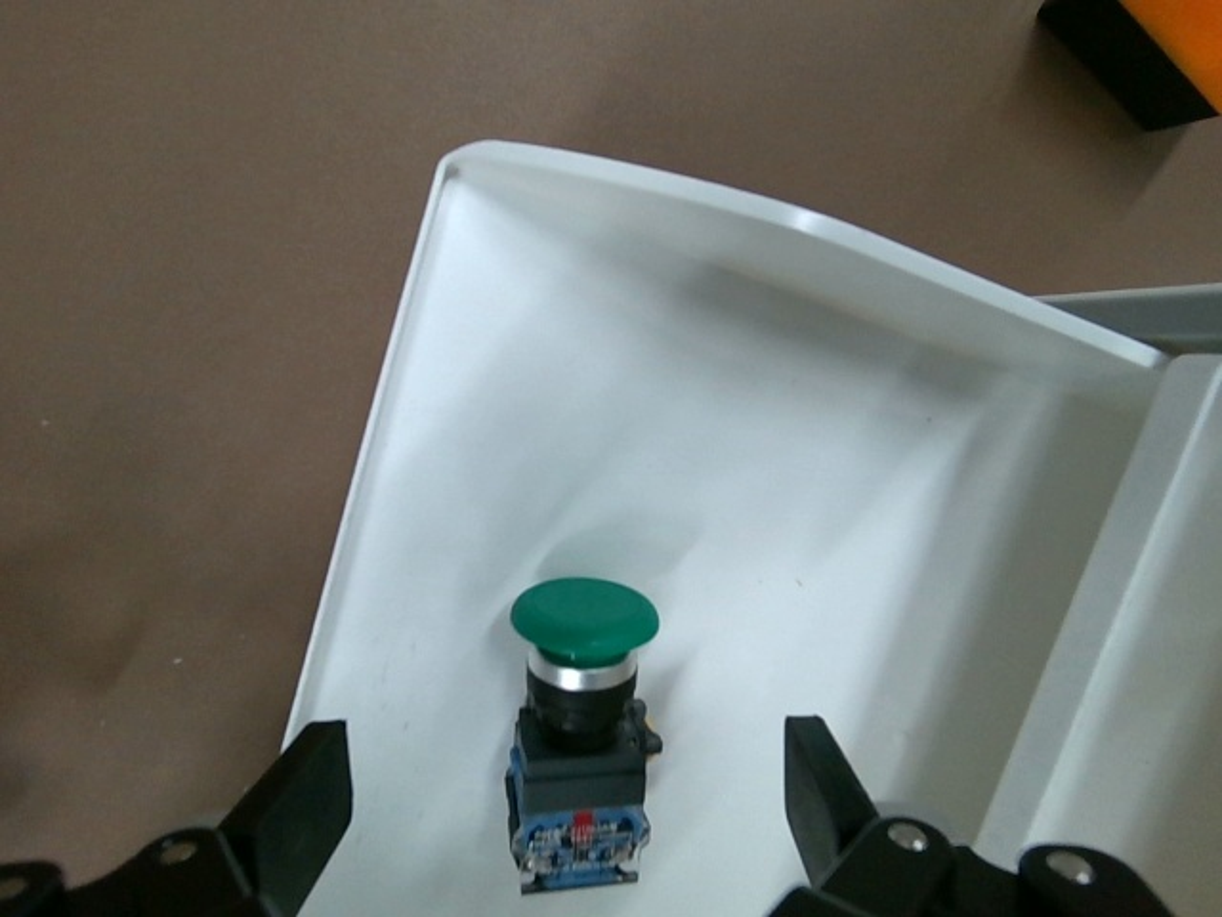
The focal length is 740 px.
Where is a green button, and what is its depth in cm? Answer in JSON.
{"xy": [583, 621], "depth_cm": 18.5}
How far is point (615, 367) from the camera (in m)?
0.20
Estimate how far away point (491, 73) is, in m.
0.25
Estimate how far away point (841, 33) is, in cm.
27.7
